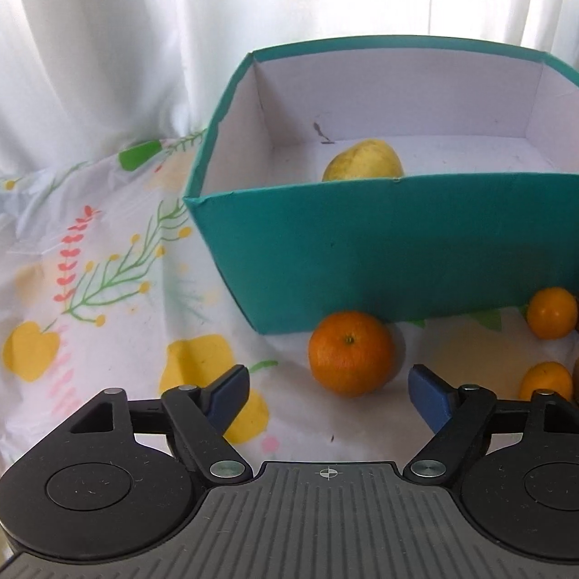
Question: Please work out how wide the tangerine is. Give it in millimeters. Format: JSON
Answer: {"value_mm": 45}

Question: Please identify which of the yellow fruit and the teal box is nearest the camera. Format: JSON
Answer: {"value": "teal box"}

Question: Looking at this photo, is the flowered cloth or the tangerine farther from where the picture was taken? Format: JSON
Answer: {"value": "flowered cloth"}

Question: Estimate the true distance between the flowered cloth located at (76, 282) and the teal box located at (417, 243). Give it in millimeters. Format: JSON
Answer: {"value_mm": 288}

